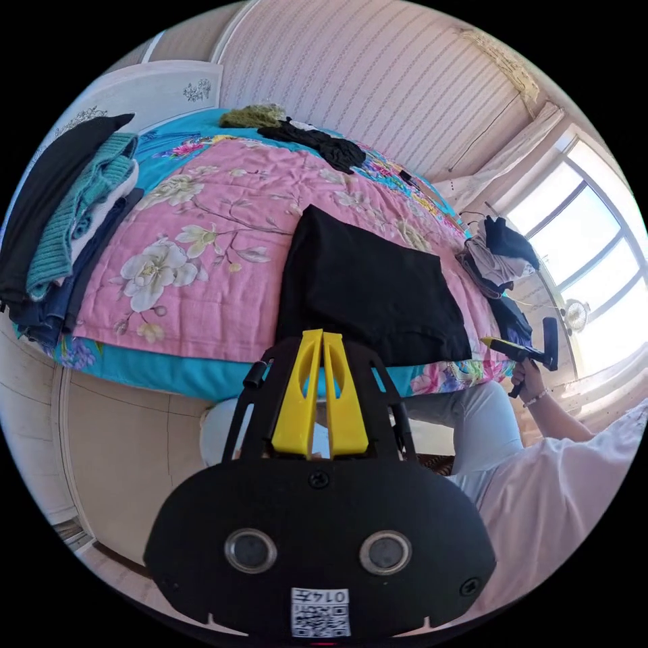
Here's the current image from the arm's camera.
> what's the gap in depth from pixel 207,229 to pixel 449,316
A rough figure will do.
19 centimetres
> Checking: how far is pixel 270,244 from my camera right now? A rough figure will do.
32 centimetres
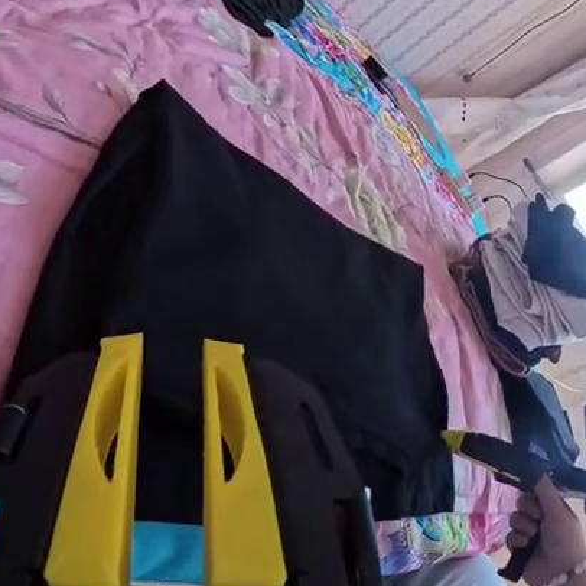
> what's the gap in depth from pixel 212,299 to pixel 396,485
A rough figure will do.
11 centimetres
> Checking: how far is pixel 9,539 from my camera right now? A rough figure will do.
5 centimetres
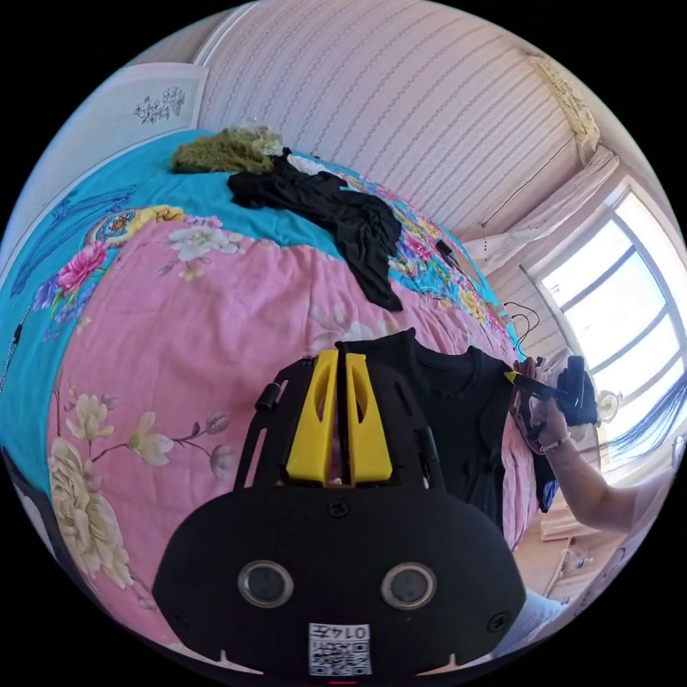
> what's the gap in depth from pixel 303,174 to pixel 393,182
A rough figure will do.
67 centimetres
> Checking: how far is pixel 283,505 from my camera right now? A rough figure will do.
5 centimetres
